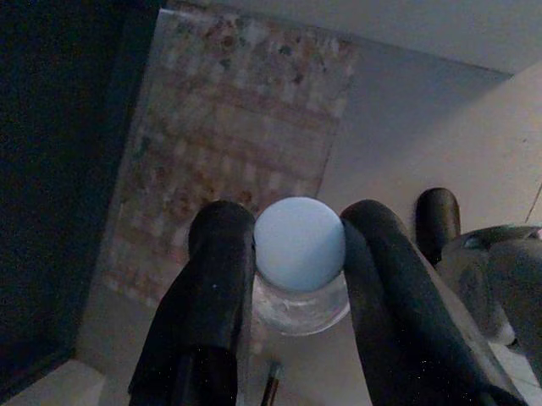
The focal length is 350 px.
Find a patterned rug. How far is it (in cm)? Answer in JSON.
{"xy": [243, 103], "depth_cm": 69.6}
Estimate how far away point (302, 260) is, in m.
0.09
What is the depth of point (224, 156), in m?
0.71
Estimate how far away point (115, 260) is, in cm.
79.2
